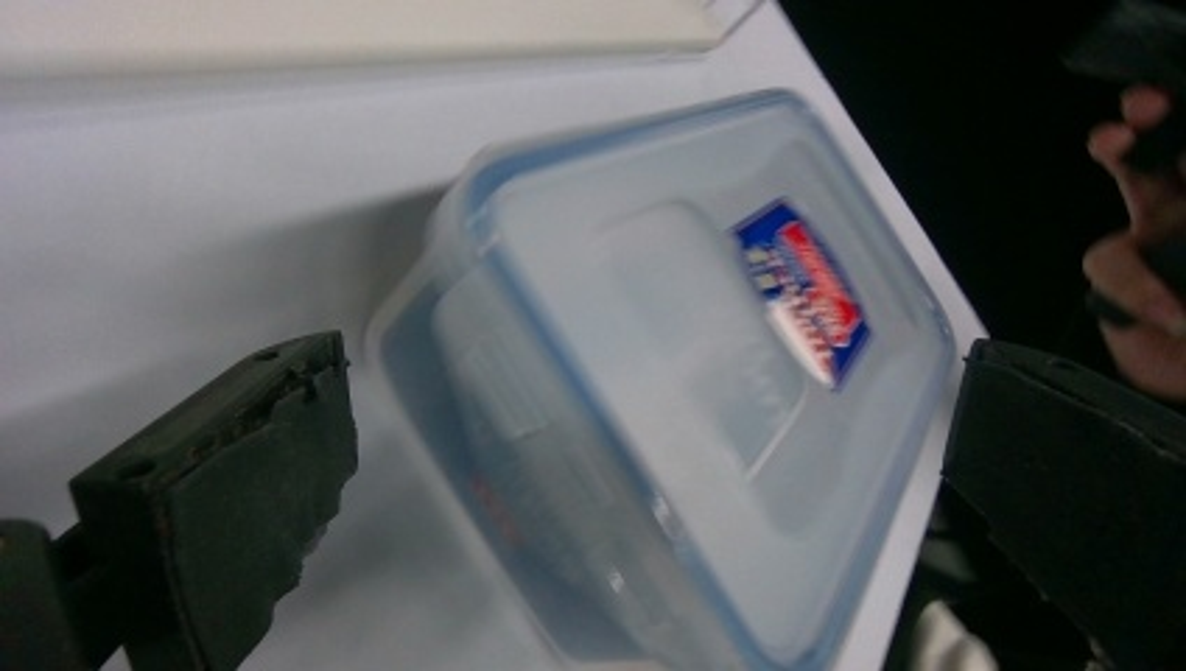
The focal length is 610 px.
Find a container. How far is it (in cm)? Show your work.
Pixel: (664, 350)
Endpoints: (535, 140), (843, 633)
Size in pixels = √((843 − 535)² + (633 − 140)²) = 581 px
Actual size ≈ 12.4 cm
Depth = focal length × actual size / size in pixels = 610 × 12.4 / 581 = 13.0 cm
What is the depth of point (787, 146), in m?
0.21
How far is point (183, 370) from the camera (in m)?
0.13
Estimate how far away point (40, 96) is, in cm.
13.3
